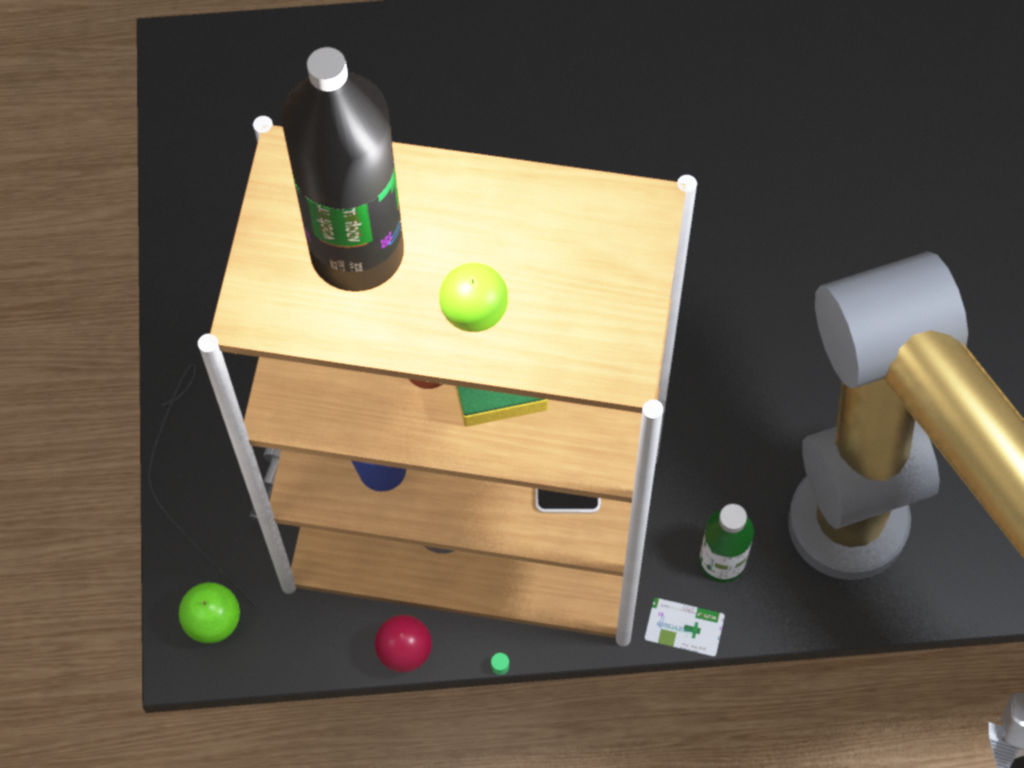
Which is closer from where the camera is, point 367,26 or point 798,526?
point 798,526

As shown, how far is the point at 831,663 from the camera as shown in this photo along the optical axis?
10.251 ft

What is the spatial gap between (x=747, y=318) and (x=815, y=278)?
106 millimetres

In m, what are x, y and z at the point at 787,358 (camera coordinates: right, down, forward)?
(0.347, -0.032, 2.629)

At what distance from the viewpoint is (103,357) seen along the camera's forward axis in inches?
131.67

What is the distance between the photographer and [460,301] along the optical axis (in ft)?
6.05

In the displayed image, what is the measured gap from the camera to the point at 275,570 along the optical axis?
8.267 feet

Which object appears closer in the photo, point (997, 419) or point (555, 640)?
point (997, 419)

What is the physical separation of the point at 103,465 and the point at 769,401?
117.1 centimetres

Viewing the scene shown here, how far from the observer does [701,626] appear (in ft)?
8.15

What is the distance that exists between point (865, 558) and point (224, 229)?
0.92 m

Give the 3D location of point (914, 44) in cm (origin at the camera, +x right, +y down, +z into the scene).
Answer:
(54.3, -45.8, 281.9)

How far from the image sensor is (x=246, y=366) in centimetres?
263.2

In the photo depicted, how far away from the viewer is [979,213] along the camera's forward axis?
8.895 feet

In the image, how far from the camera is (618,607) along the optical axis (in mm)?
2482

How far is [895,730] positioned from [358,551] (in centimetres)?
99.0
